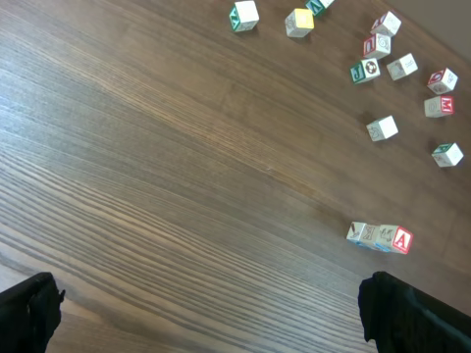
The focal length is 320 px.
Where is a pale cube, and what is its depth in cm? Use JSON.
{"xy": [447, 155], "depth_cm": 54.7}
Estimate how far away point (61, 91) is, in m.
0.40
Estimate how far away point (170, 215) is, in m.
0.43
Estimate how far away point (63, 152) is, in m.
0.40
